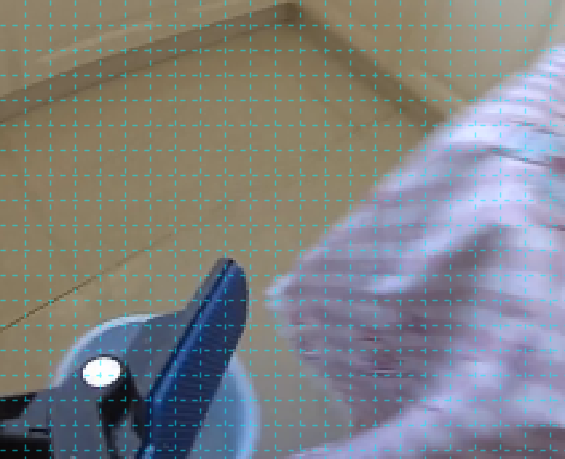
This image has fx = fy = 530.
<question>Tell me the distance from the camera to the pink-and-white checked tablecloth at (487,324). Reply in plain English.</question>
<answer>The depth is 26.4 cm.</answer>
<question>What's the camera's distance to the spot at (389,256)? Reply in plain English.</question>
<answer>38.2 cm.</answer>
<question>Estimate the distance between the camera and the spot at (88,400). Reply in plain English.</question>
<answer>About 7.6 cm from the camera.</answer>
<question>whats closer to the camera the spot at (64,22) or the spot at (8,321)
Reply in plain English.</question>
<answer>The spot at (8,321), by the look of it.</answer>
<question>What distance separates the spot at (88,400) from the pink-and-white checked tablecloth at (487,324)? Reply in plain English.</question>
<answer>~23.4 cm</answer>
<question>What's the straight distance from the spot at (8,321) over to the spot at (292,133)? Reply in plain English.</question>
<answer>It comes to 79.3 cm.</answer>
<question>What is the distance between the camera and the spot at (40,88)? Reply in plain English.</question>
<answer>Somewhere near 113.8 cm.</answer>
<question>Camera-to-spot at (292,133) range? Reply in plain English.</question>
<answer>I'd estimate 127.9 cm.</answer>
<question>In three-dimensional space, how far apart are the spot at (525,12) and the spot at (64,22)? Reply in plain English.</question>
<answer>Close to 102.4 cm.</answer>
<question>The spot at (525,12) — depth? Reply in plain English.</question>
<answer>Close to 97.3 cm.</answer>
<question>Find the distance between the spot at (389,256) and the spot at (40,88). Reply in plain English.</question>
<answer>Roughly 105.9 cm.</answer>
